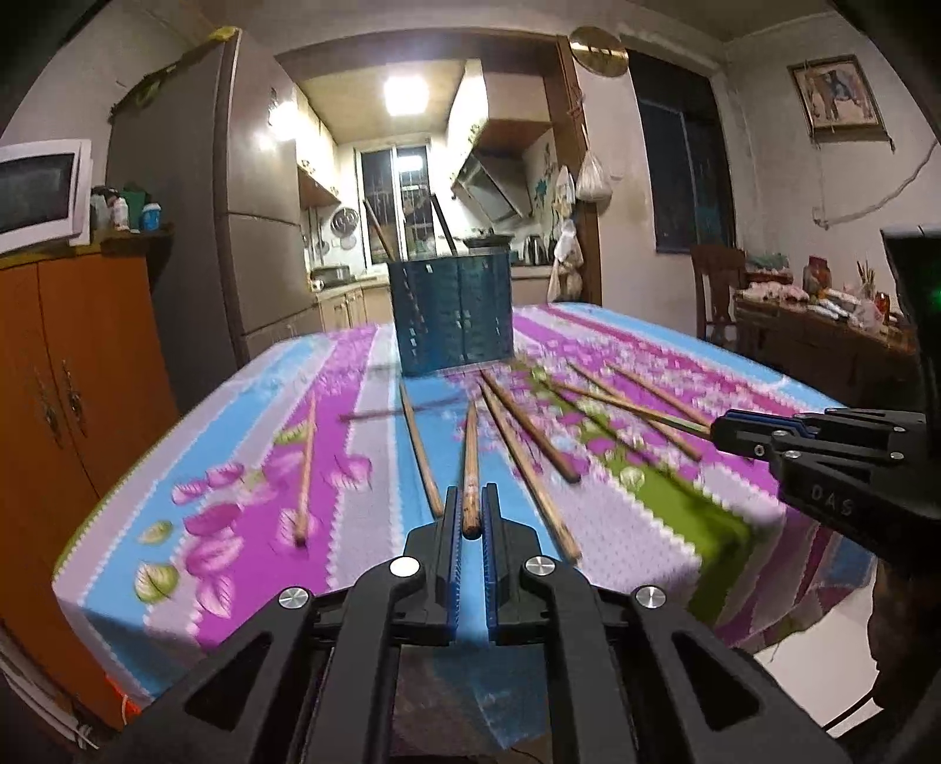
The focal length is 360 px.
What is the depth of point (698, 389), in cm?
32.4
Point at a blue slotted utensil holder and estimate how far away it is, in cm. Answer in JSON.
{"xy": [452, 314], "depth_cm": 41.1}
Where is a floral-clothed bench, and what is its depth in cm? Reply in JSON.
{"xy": [247, 529], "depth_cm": 18.8}
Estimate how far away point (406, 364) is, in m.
0.433
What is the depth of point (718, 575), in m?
0.138
